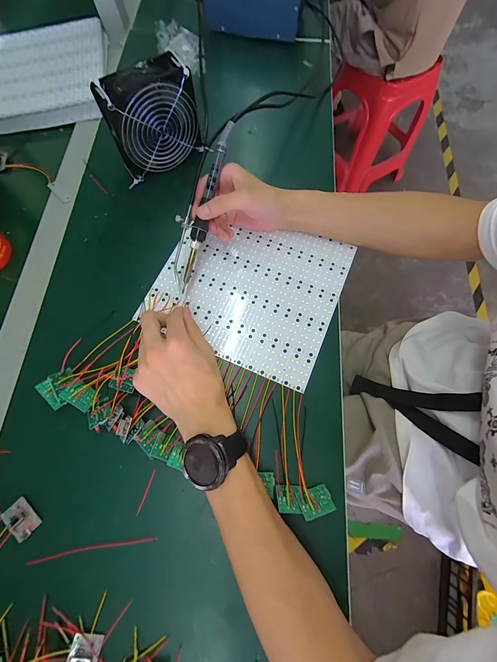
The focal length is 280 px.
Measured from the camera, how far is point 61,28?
1.778 feet

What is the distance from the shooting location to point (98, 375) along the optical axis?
34.4 centimetres

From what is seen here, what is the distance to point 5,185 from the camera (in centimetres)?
48.3

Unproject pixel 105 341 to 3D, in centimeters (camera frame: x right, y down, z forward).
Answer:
(-18.2, 1.3, 36.1)

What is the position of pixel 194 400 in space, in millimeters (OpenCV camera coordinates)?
(-54, 70, 283)

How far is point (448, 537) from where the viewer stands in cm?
37.5

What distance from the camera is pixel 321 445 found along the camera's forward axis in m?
0.332

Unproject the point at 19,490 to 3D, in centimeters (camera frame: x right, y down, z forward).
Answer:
(-24.9, 17.3, 30.9)

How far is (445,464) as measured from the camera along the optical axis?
0.381 m

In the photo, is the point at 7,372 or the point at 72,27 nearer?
the point at 7,372

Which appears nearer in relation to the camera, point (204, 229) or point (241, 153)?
point (204, 229)

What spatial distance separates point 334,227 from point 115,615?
498mm

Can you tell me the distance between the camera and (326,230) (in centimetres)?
39.6

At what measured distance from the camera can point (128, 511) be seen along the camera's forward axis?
0.305m

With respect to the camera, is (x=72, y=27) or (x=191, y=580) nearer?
(x=191, y=580)

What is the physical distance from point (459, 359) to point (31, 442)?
0.584 metres

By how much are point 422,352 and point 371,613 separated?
0.871 m

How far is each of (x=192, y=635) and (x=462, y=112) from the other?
7.920 ft

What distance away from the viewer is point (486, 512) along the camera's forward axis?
31.0cm

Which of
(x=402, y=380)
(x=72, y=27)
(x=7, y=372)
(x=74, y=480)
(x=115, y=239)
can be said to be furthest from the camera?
(x=72, y=27)

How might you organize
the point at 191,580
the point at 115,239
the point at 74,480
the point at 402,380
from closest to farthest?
the point at 191,580 < the point at 74,480 < the point at 115,239 < the point at 402,380

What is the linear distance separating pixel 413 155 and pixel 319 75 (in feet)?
3.873

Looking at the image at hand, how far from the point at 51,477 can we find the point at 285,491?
0.257 metres
